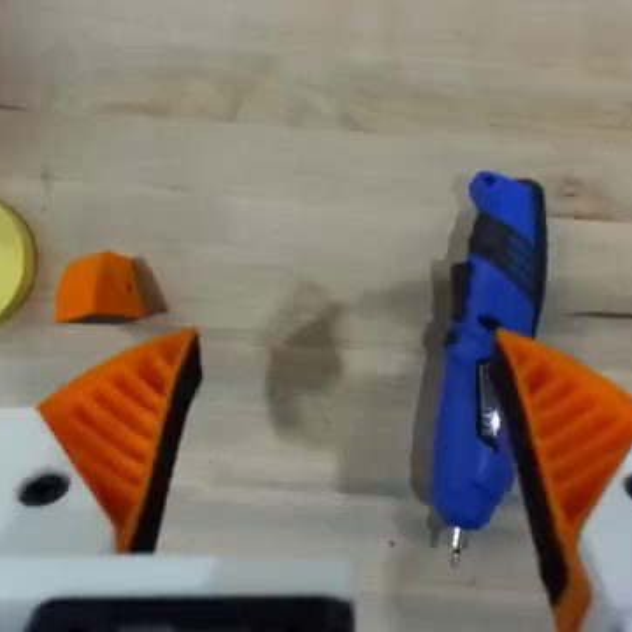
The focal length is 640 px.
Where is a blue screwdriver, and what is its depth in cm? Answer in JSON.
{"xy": [499, 280], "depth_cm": 36.7}
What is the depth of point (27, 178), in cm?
40.7
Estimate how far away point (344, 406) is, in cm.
40.2
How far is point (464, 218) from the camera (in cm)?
40.6
